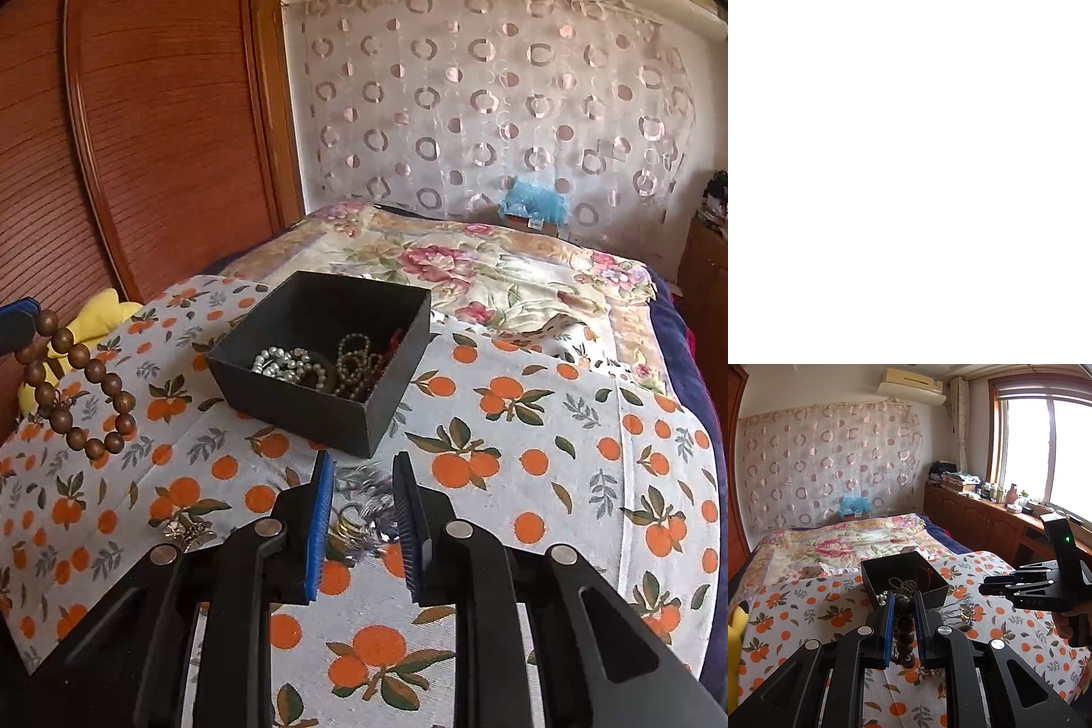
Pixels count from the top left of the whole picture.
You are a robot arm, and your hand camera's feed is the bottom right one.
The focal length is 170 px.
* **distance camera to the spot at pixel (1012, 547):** 4.2ft.
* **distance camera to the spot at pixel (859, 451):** 5.7ft.
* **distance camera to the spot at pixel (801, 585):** 1.1ft.
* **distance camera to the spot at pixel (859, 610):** 1.0ft.
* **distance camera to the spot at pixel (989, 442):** 5.3ft.
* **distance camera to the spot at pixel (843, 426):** 5.0ft.
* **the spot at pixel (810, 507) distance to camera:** 5.8ft.
